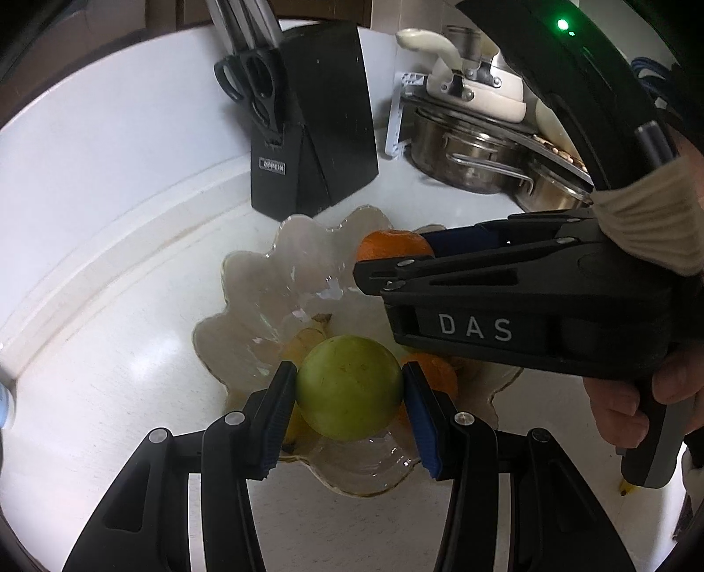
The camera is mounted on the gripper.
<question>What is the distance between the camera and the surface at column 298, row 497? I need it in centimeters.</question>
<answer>13.2 centimeters</answer>
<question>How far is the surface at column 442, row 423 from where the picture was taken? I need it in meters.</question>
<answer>0.073 meters</answer>
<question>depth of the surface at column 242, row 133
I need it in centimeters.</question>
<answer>27.2 centimeters</answer>
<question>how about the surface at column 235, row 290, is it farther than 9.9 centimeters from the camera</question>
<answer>Yes</answer>
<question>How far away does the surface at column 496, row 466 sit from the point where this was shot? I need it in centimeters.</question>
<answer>5.1 centimeters</answer>
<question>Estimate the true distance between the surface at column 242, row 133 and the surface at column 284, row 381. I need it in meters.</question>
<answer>0.313 meters</answer>
